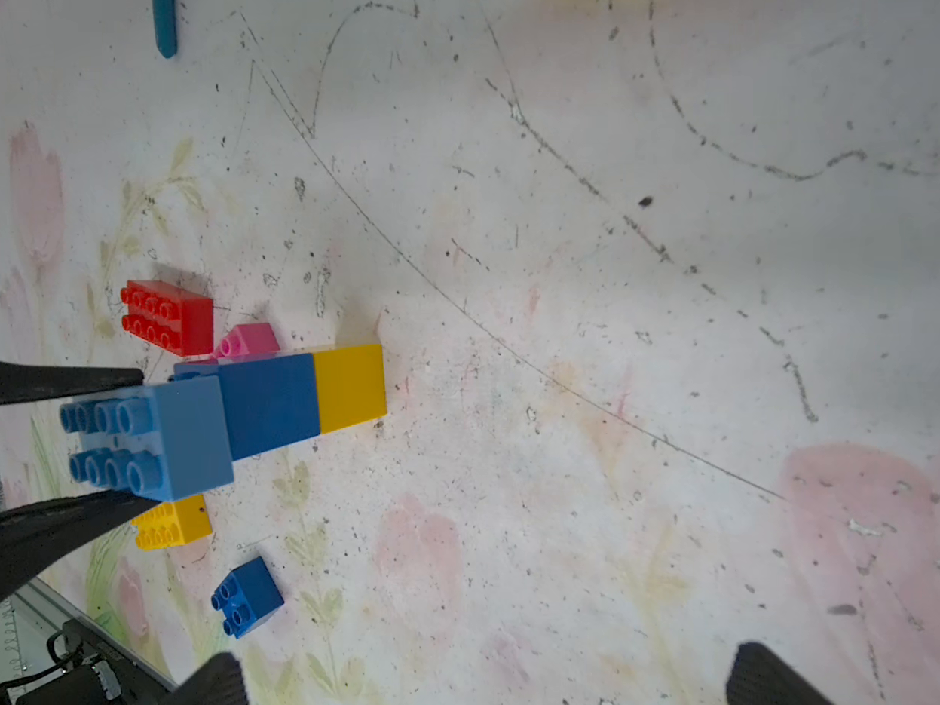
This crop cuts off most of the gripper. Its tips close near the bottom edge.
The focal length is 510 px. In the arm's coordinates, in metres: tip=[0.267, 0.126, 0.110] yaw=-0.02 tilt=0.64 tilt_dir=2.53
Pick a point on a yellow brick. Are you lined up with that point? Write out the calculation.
Yellow brick: pixel (349, 369)
Spot straight below the gripper: (634, 512)
Gap right in the image ≈ -0.117 m
Gap up in the image ≈ 0.043 m
Image right, in the arm's axes = (cos(yaw), sin(yaw)) = (cos(-0.02), sin(-0.02)) = (1.000, -0.020)
Image up, in the arm's axes = (-sin(yaw), cos(yaw)) = (0.020, 1.000)
Move = gap right × image right + gap up × image up = -0.117 × (1.000, -0.020) + 0.043 × (0.020, 1.000) = (-0.116, 0.045) m
Target = tip + move = (0.267, 0.126) + (-0.116, 0.045) = (0.151, 0.171) m
Distance to move = √((-0.116)² + 0.045²) = 0.124 m
Lined up (within 0.02 m)? 0.124 ≥ 0.02, so no
